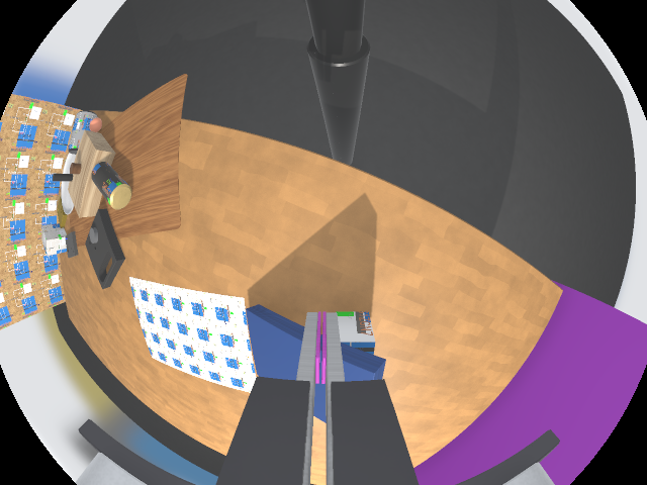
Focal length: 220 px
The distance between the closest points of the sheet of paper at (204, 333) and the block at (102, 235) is 1.3 in.
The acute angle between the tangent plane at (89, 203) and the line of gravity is 0°.
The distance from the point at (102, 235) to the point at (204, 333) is 12.6 in.
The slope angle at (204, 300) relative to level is 0°.
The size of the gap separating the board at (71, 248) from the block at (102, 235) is 6.2 in.
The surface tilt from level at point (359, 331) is 90°.
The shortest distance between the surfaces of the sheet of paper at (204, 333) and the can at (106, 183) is 5.6 in.
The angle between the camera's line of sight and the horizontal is 80°.
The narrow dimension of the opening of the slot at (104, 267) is 1.3 in.
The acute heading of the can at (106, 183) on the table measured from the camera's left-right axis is 32°.
